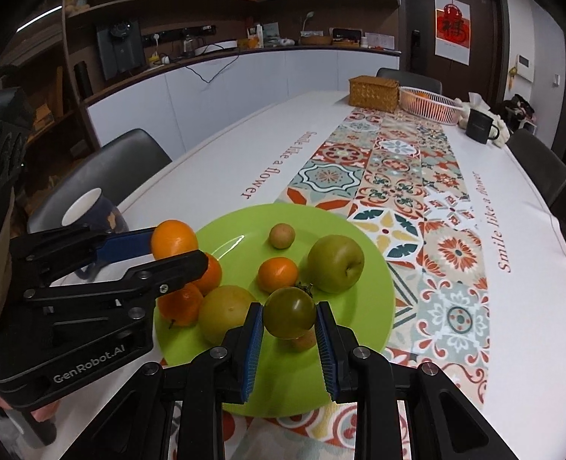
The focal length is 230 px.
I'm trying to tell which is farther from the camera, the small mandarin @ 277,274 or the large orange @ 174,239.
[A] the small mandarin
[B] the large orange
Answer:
A
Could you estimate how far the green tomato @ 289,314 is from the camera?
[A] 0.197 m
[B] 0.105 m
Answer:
B
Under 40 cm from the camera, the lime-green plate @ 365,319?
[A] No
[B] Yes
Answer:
B
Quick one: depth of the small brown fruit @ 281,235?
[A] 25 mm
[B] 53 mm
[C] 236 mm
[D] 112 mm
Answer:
C
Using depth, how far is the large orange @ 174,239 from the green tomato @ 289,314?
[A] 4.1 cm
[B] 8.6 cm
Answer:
B
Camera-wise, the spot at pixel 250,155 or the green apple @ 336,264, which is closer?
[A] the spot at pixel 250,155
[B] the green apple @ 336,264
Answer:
B
